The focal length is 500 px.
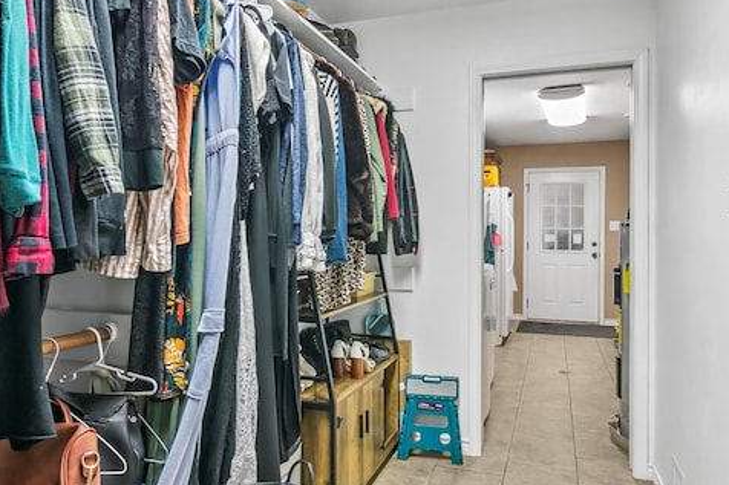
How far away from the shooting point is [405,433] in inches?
101

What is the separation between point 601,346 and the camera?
5.01 metres

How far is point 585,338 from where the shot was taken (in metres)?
5.37

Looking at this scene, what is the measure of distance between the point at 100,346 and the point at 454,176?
6.31 feet

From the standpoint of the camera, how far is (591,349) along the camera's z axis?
4.90m

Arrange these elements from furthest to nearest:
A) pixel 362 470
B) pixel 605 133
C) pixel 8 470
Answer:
pixel 605 133
pixel 362 470
pixel 8 470

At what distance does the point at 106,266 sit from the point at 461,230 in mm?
1951

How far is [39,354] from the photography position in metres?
0.80

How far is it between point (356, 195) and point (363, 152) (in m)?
0.17

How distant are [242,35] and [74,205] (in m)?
0.72

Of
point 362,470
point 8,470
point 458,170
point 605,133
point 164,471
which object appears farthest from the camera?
point 605,133

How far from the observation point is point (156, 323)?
1.16 metres

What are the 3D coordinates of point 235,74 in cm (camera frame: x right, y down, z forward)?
(-32, -41, 126)

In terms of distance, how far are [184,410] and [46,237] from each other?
0.59m

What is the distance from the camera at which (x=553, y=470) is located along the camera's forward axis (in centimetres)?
239

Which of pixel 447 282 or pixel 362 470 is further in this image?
pixel 447 282

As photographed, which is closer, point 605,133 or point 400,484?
point 400,484

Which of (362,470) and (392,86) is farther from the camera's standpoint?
(392,86)

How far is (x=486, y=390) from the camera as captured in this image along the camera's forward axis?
2862 mm

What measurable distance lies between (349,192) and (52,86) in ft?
4.19

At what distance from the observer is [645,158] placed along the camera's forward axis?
7.58ft

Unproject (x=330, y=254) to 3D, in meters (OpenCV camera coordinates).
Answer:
(-0.12, 0.05, 1.84)

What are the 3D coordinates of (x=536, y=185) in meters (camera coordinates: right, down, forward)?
(2.27, -0.74, 6.50)
